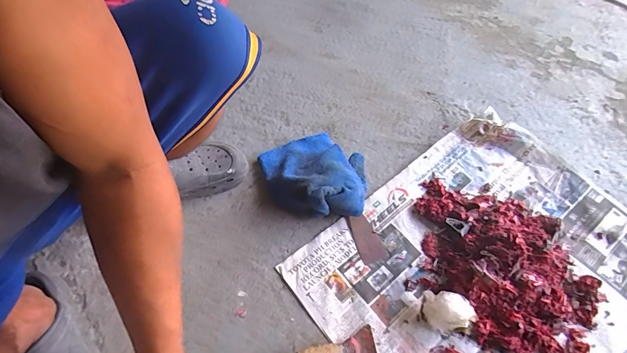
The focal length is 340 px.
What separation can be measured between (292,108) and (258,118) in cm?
8.9

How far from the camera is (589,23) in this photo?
111.6cm

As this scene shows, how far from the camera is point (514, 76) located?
3.114 ft

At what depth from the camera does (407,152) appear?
77.7 cm

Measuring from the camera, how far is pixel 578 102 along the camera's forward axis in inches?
35.72

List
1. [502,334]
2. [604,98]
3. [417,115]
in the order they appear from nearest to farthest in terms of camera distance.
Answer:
[502,334]
[417,115]
[604,98]

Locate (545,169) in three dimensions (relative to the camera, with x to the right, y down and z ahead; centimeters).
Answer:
(51.7, -1.7, 75.6)

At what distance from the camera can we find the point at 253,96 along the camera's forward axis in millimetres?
852

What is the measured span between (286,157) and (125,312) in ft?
1.43

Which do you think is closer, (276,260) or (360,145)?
(276,260)

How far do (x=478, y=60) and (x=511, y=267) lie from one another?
667mm

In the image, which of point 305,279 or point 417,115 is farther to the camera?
point 417,115

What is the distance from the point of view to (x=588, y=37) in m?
1.07

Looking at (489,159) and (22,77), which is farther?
(489,159)

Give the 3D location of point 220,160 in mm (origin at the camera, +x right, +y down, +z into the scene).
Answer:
(-184, -32, 679)

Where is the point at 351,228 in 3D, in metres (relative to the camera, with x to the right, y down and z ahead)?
(0.075, 0.103, 0.670)

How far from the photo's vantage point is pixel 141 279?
12.82 inches

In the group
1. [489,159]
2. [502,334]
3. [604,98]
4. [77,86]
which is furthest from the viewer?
[604,98]

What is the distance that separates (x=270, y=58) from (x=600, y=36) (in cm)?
105.6

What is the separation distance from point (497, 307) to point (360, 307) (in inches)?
8.91

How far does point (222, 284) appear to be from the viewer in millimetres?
607

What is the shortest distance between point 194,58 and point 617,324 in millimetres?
803

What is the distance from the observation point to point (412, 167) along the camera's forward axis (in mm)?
746
